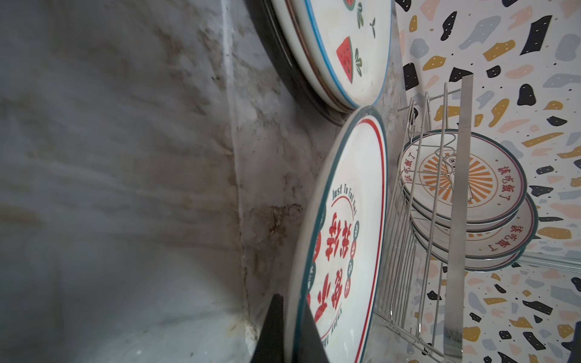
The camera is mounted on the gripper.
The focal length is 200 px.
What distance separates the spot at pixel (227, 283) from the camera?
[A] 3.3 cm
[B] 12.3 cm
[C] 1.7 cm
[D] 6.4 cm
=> [B] 12.3 cm
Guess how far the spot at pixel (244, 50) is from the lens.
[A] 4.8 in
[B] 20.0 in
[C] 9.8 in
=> [A] 4.8 in
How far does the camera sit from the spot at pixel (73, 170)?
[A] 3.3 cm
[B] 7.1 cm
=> [B] 7.1 cm
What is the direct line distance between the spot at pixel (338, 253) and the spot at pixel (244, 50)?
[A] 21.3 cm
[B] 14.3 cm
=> [B] 14.3 cm
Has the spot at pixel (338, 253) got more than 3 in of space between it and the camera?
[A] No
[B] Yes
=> [B] Yes
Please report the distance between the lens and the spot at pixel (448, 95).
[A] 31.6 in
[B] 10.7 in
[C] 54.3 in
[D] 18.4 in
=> [D] 18.4 in
